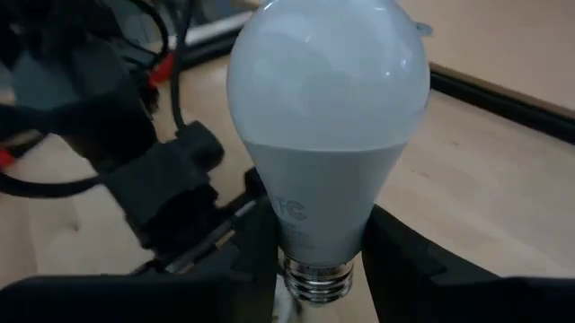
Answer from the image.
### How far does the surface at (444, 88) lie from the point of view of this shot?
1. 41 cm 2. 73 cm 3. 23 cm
1.

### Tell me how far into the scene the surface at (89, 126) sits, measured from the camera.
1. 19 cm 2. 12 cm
1.

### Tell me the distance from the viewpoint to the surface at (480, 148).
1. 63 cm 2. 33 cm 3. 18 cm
2.

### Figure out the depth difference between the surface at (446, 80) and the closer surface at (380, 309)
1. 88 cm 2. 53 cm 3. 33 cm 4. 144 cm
3.

